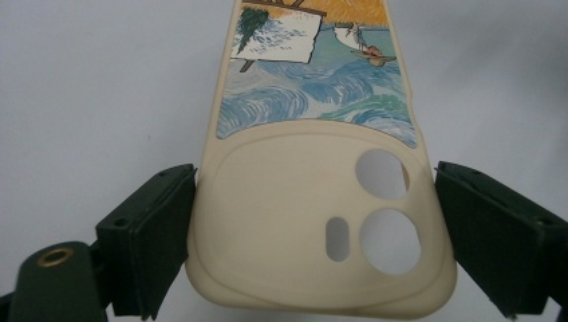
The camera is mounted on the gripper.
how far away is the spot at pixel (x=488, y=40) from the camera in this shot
27.5 cm.
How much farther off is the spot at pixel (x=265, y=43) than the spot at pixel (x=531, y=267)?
6.3 cm.
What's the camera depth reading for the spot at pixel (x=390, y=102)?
10.2 cm.
